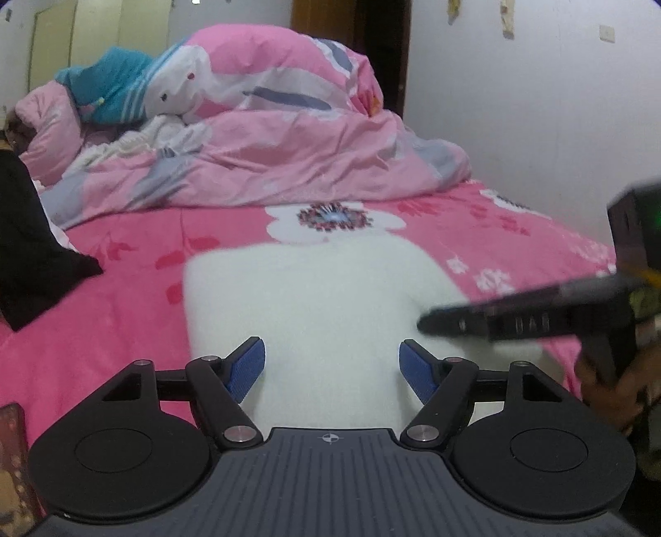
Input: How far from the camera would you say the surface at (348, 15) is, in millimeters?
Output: About 1963 mm
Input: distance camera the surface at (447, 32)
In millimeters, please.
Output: About 1404 mm
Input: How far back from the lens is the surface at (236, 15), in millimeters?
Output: About 1675 mm
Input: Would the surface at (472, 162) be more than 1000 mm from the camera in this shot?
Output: Yes
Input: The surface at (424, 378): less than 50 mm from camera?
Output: No
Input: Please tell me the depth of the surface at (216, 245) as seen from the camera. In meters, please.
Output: About 0.436 m
